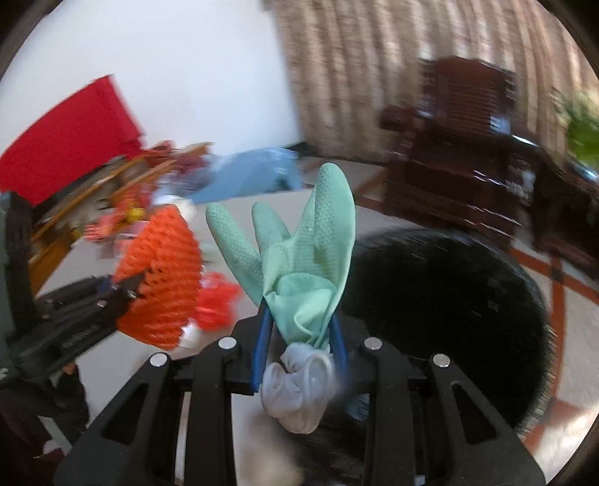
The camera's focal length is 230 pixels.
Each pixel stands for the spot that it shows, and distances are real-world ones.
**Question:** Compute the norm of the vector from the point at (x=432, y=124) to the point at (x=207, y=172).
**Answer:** 1407 millimeters

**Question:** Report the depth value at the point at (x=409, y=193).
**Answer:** 1080 millimeters

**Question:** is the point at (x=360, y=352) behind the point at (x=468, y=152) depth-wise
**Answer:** no

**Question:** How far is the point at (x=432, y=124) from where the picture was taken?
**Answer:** 1192 millimeters

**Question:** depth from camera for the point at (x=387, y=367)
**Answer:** 65 millimeters

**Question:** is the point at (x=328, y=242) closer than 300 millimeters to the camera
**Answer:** yes

